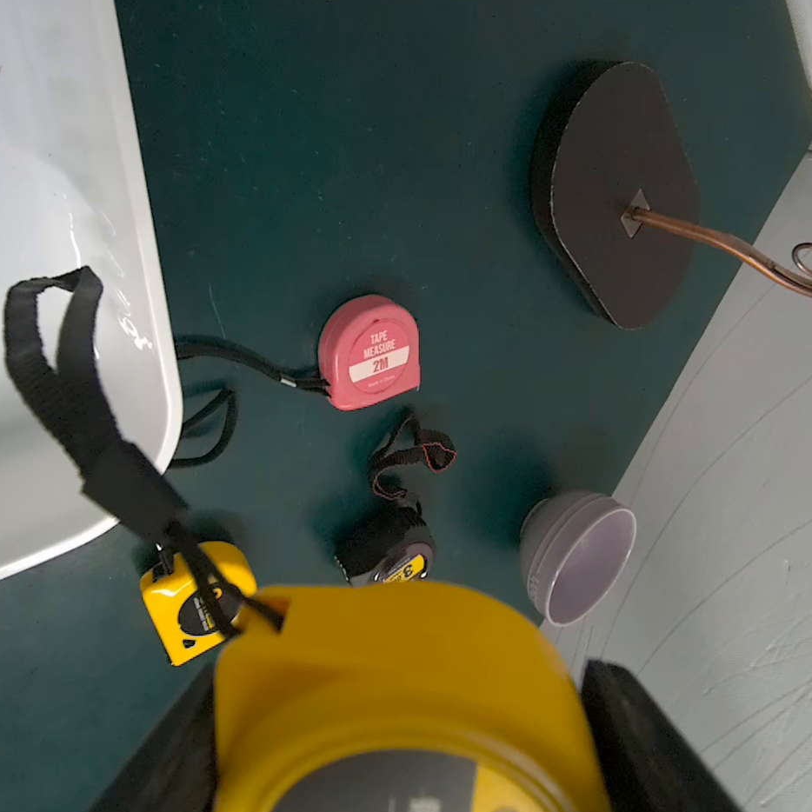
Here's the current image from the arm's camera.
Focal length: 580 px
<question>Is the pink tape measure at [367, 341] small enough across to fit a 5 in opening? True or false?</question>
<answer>true</answer>
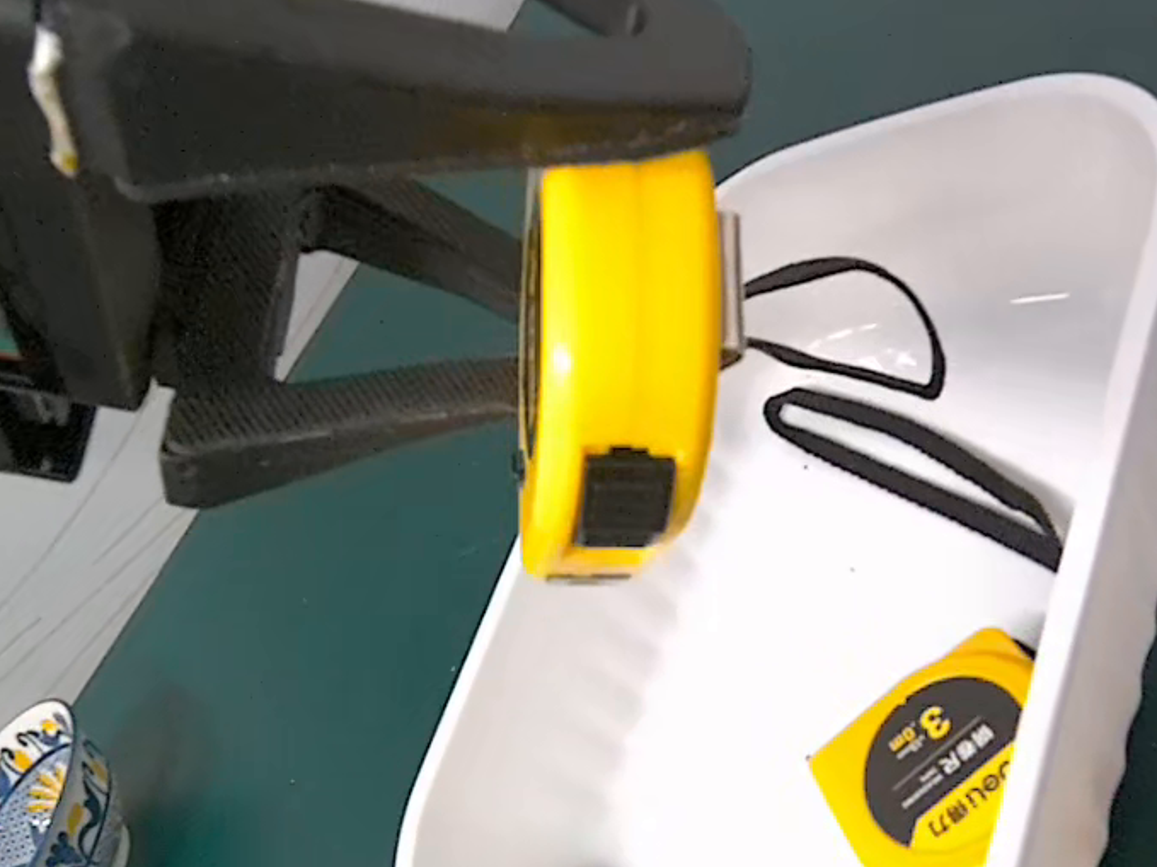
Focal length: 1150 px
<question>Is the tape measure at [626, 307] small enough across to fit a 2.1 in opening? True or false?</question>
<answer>true</answer>
